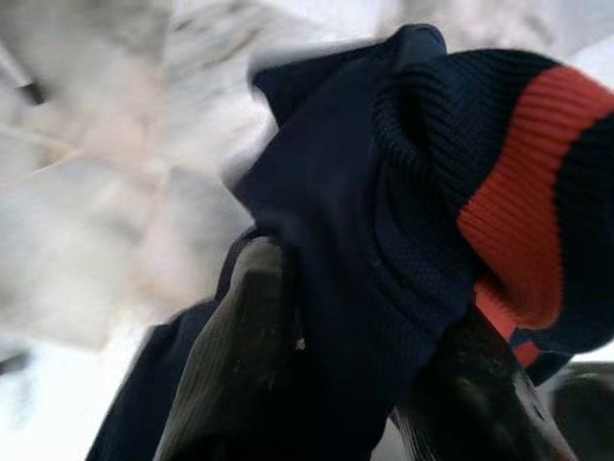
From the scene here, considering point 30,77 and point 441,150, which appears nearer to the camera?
point 441,150

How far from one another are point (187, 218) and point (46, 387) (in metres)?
0.372

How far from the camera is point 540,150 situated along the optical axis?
0.060m

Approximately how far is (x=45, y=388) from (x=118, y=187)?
14.16 inches

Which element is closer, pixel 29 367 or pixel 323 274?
pixel 323 274

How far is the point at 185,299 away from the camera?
2.112 ft

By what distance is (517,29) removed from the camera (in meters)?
0.664

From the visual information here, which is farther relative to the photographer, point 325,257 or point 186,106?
point 186,106

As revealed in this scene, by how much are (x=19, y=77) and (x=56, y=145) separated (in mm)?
167

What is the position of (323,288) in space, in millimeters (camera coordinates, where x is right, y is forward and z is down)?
(2, 71, 11)

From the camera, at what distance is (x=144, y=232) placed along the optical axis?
2.101 feet

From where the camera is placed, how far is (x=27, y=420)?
0.652m

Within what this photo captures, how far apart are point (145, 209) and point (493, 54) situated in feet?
2.148

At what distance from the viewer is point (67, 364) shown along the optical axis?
643mm

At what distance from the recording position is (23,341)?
63.9 centimetres

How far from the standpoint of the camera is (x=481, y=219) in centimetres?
5.6

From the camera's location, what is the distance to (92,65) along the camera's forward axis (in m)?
0.683

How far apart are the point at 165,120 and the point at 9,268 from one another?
0.358 meters

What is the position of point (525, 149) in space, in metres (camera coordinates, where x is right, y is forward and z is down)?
(0.033, 0.061, -0.013)

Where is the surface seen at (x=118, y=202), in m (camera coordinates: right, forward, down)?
(-0.324, 0.640, -0.047)

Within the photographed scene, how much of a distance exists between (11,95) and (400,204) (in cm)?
88.0
